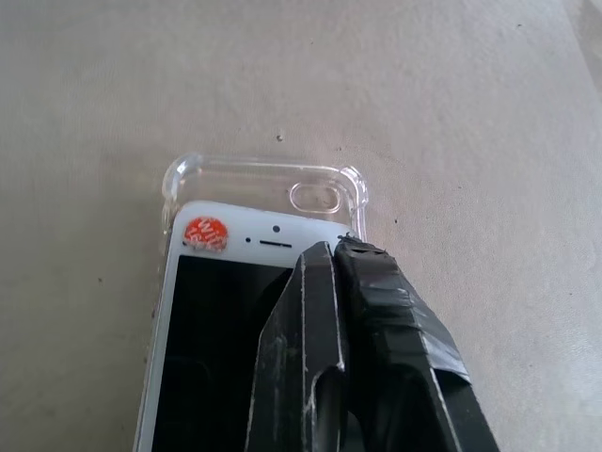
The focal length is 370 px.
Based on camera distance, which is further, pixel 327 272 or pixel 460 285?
pixel 460 285

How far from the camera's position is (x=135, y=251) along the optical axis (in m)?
0.097

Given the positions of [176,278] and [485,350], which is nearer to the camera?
[176,278]

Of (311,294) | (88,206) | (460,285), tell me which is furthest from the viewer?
(460,285)

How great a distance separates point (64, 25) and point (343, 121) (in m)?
0.090

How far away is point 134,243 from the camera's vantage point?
0.097 meters

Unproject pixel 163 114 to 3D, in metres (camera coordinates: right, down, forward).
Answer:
(-0.039, -0.033, 0.109)

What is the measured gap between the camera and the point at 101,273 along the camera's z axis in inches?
3.65

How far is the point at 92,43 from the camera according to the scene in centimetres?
10.9

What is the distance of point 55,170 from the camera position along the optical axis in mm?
97

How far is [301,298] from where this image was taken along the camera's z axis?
0.077 m

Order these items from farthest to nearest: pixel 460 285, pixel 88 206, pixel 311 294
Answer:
pixel 460 285 > pixel 88 206 > pixel 311 294

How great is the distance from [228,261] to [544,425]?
0.344ft

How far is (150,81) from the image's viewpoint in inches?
4.36

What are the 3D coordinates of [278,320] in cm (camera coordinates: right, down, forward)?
(-0.4, 1.9, 7.5)

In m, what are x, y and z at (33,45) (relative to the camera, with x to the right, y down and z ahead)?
(-0.075, -0.051, 0.104)

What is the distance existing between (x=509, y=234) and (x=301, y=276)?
0.086 m

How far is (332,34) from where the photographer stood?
0.136 metres

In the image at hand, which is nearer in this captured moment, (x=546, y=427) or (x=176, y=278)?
(x=176, y=278)

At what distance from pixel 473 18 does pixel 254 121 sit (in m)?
0.116

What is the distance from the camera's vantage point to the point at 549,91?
0.158 meters

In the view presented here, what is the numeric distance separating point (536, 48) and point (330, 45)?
0.332ft

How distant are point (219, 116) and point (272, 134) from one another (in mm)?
17
